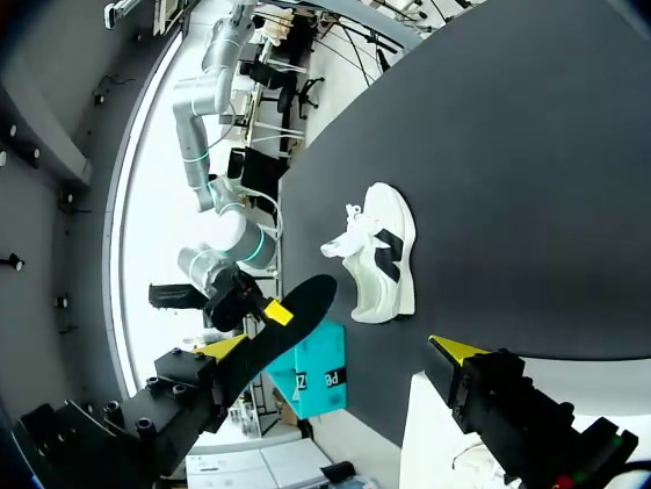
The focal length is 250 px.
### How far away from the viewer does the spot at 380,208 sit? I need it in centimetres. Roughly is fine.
48

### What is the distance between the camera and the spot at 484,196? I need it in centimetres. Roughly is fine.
33

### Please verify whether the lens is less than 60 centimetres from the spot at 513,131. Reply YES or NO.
YES

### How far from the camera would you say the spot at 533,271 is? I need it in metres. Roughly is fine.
0.25

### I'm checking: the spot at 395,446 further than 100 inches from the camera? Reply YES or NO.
NO

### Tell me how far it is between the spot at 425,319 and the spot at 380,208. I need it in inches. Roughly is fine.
9

